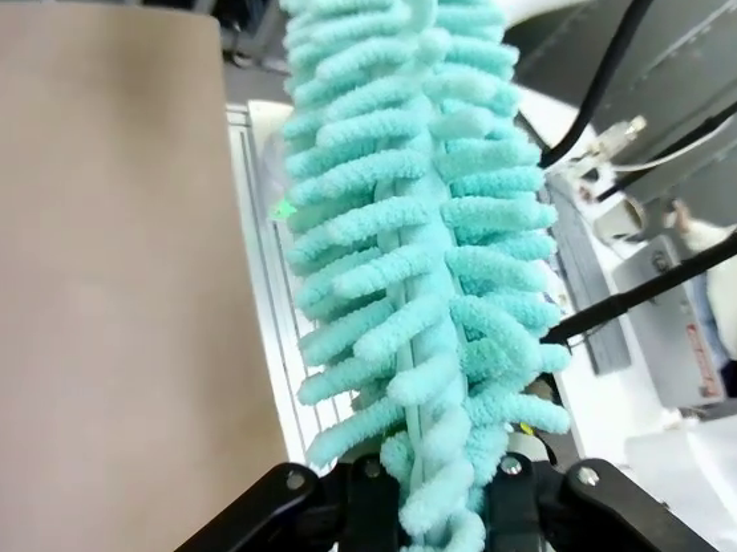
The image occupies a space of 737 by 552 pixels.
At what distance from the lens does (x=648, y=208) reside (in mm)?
1985

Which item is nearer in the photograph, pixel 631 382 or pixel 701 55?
pixel 631 382

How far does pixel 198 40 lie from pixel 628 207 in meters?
0.900

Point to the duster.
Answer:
(414, 258)

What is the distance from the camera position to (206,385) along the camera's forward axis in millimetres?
442

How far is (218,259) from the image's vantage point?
0.504 metres

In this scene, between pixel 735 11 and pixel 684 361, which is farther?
pixel 735 11

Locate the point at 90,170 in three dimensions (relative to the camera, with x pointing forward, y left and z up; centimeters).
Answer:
(46.2, 30.6, 11.6)

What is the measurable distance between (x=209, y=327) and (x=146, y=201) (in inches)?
6.21

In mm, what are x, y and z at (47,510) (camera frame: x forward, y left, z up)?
(314, 279, -201)

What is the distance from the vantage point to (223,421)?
436 mm

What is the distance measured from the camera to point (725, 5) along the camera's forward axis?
4.719ft

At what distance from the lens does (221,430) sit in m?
0.430

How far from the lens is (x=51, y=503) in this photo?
319mm

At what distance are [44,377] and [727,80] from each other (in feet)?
7.819

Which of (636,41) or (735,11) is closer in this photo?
(735,11)

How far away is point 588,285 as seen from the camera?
875 mm

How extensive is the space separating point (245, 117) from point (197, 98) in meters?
0.207
